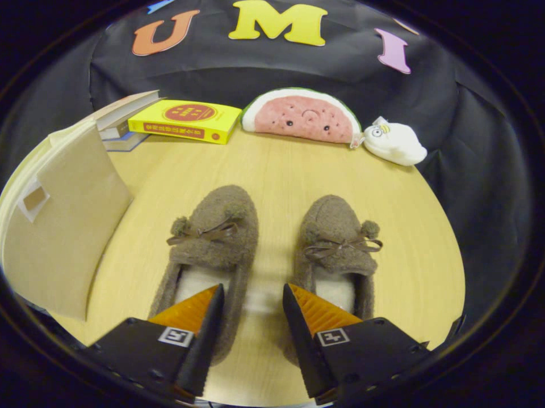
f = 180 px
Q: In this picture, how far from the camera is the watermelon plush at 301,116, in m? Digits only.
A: 0.371
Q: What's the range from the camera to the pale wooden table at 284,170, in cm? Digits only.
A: 33.1
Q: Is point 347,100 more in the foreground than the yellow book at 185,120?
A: No
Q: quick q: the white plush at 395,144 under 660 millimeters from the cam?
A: Yes
